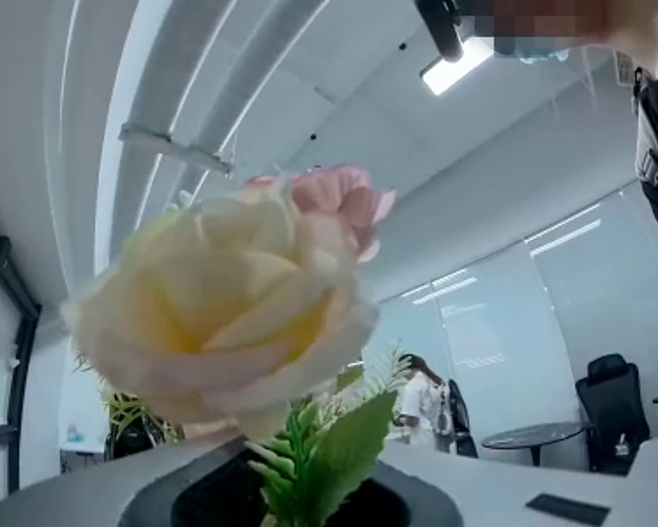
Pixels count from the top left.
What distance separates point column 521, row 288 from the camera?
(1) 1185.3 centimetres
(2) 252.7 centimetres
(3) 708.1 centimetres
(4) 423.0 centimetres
(2) 252.7 centimetres
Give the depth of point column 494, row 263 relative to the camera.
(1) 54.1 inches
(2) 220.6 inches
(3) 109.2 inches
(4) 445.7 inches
(3) 109.2 inches
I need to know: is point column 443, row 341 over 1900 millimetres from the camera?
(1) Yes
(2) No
(1) Yes
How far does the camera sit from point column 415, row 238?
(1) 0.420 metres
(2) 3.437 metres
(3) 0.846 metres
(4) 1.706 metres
(2) 3.437 metres
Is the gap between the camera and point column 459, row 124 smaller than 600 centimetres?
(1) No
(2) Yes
(2) Yes
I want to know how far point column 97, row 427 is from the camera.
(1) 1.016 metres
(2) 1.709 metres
(2) 1.709 metres
